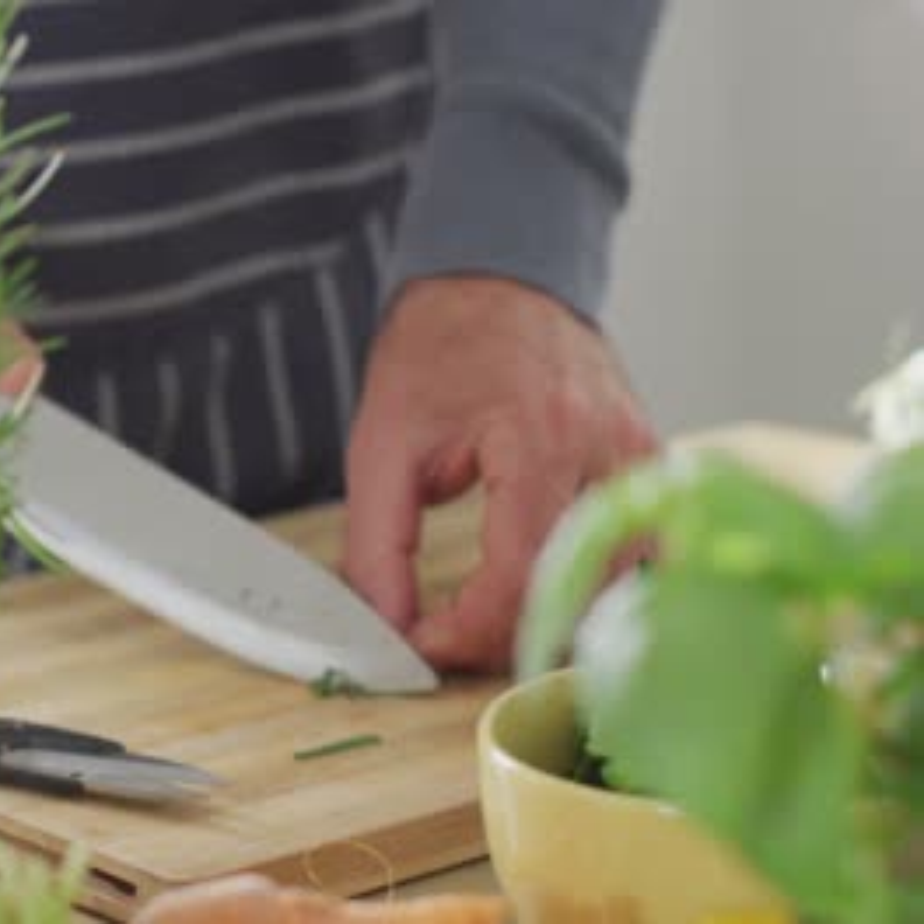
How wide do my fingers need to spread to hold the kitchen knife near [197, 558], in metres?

0.05 m

